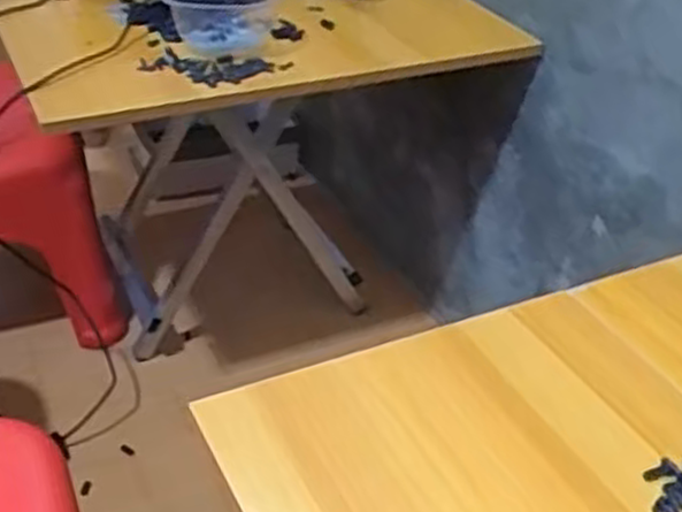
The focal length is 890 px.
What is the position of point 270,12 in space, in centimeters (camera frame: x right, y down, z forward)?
(-8.9, -31.1, 111.3)

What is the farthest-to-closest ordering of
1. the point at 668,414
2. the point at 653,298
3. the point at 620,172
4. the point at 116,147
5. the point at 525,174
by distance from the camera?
the point at 116,147, the point at 525,174, the point at 620,172, the point at 653,298, the point at 668,414

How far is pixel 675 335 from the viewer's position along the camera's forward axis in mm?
637

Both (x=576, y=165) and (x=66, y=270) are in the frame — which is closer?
(x=576, y=165)

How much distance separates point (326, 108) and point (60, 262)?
582mm

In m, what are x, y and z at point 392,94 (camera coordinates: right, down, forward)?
(0.090, -0.282, 1.548)

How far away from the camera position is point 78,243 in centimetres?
127.0

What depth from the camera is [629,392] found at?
0.58 metres

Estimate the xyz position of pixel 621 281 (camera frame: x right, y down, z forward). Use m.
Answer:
(0.213, 0.019, 0.689)

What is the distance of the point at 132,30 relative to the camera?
1023 millimetres

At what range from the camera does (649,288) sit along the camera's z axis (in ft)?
2.23

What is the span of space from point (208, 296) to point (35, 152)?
1.286 feet

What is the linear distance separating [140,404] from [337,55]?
1.838 feet

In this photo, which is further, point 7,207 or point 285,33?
point 7,207

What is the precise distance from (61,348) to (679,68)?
91.1 centimetres

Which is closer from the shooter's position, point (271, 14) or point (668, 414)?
point (668, 414)

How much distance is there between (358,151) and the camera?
1.69 metres

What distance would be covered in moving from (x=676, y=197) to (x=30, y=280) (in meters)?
0.97

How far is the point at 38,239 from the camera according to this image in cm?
124.8

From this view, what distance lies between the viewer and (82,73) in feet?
3.11

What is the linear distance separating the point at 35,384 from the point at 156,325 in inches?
7.70

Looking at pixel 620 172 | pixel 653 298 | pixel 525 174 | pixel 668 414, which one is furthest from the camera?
pixel 525 174

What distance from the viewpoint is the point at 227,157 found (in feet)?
5.32
